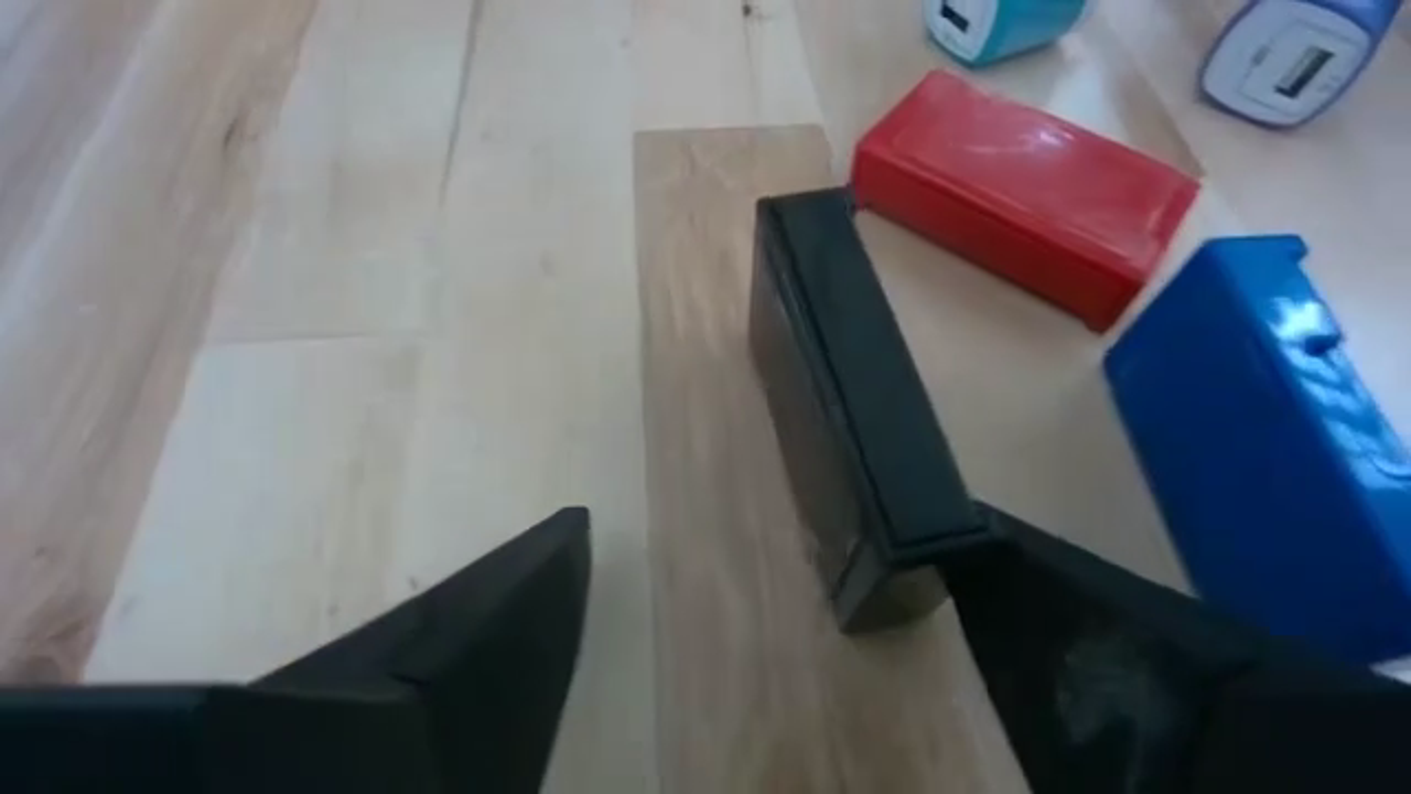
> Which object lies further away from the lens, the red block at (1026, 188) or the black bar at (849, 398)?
The red block is deeper.
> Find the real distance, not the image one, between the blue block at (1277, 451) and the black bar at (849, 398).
~6.3 cm
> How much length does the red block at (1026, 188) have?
close to 6.1 cm
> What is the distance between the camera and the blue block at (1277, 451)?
9.9 cm.
